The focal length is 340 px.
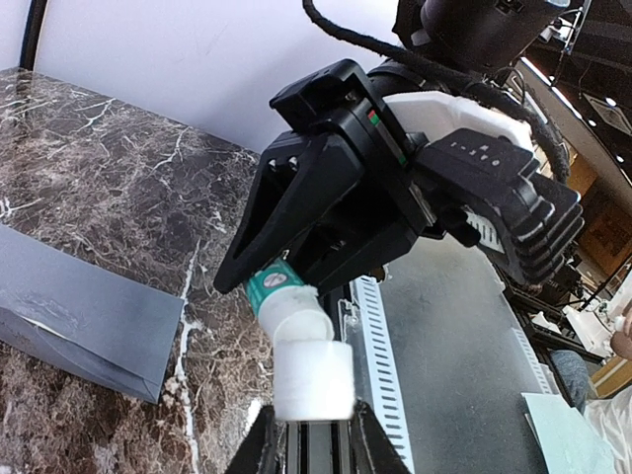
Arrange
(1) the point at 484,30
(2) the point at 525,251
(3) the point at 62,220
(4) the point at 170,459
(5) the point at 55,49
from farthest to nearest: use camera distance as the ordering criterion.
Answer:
1. (5) the point at 55,49
2. (3) the point at 62,220
3. (4) the point at 170,459
4. (1) the point at 484,30
5. (2) the point at 525,251

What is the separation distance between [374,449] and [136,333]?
241mm

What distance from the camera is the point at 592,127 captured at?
3707 mm

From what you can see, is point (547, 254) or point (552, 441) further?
point (552, 441)

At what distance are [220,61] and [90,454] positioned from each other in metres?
0.67

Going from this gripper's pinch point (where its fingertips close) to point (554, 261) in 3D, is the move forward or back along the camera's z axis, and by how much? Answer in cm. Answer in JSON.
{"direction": "back", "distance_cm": 1.9}

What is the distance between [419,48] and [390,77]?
0.086ft

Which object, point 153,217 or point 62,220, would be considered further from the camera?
point 153,217

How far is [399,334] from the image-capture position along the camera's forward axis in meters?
0.40

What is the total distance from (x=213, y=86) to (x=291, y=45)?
180 mm

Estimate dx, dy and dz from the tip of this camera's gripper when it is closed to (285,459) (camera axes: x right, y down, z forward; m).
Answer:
(-0.020, 0.117, 0.131)

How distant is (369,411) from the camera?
0.09 metres

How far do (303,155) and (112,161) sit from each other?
39.1 centimetres

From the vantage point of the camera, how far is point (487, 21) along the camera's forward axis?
113mm

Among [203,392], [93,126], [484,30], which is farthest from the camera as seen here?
[93,126]

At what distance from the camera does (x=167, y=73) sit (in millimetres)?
615

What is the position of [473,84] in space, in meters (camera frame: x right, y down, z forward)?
(0.056, -0.052, 0.098)

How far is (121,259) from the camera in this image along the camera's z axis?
0.30 meters

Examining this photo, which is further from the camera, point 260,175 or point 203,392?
point 203,392

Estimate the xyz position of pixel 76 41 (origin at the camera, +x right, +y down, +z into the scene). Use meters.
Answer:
(-0.524, -0.445, 0.552)

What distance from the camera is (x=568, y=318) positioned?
2.266 feet

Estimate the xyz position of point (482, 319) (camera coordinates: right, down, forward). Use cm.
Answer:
(30.7, 14.2, 53.2)

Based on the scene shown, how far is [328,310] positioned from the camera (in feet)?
1.24

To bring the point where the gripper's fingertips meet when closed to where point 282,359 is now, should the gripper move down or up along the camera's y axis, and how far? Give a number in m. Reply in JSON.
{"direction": "up", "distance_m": 0.021}

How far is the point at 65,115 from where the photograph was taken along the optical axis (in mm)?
440

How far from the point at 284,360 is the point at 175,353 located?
0.668ft

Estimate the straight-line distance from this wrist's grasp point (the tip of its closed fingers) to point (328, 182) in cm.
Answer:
8.4
